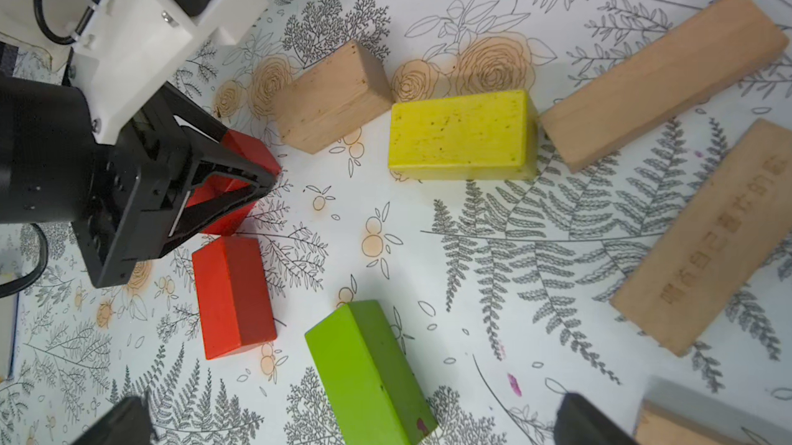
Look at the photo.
### What's the sideways correction so the jaws line up with the short tan block located at [332, 97]?
0.9cm left.

### Tell me the end-effector-frame translation to the long tan block located at [664, 79].
11.7cm right, 5.0cm up, 9.3cm forward.

### If we only count the gripper's forward direction, how far is the short tan block located at [332, 97] from the fingertips?
15.3cm.

### The short tan block located at [332, 97]: does the gripper go up or down in its camera picture to point straight at it?
Up.

